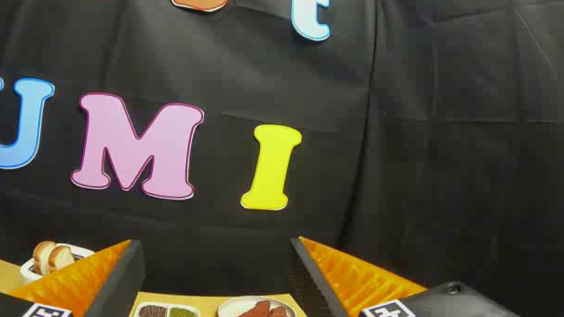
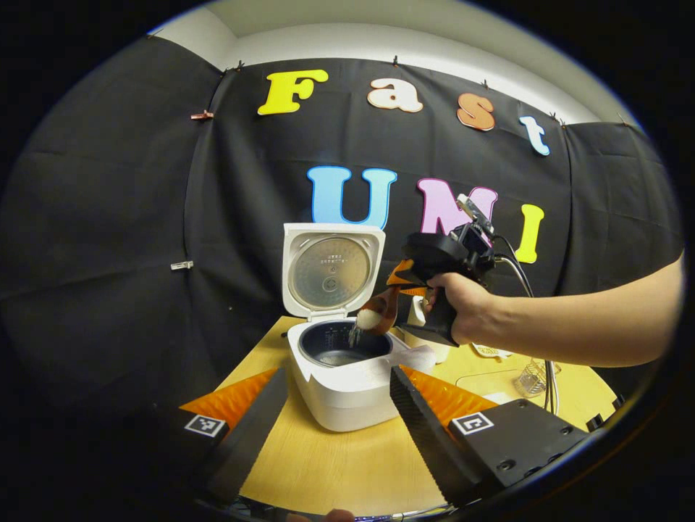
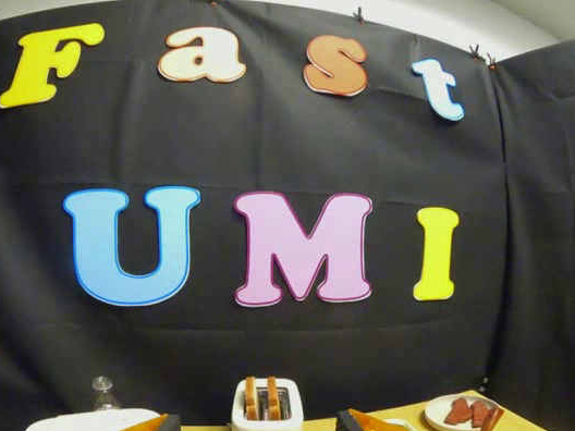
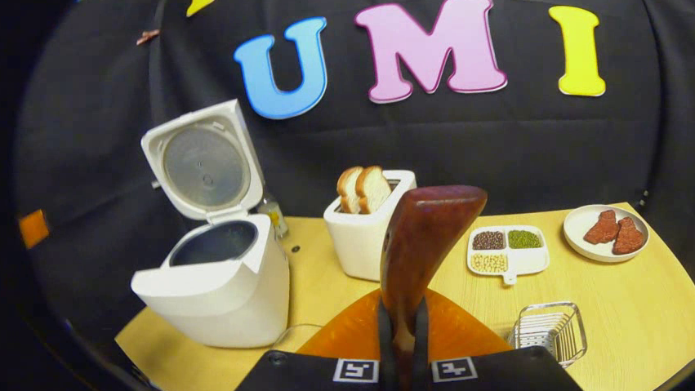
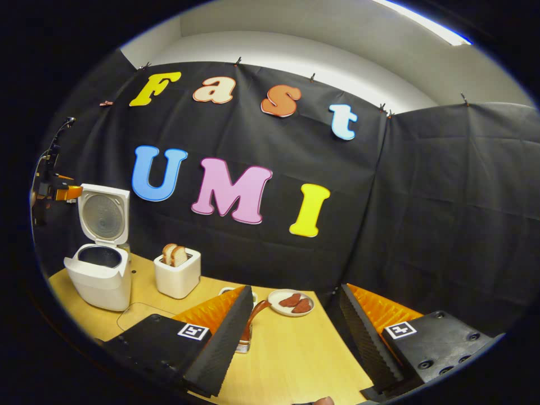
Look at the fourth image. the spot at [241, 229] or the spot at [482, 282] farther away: The spot at [241, 229]
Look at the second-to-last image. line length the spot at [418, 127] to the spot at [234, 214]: 50.7 centimeters
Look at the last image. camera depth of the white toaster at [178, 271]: 52.2 centimeters
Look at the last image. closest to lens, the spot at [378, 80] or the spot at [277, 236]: The spot at [277, 236]
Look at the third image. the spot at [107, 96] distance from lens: 75.7 centimeters
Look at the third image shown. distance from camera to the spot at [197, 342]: 75.3 centimeters
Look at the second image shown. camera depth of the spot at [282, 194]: 80.7 centimeters
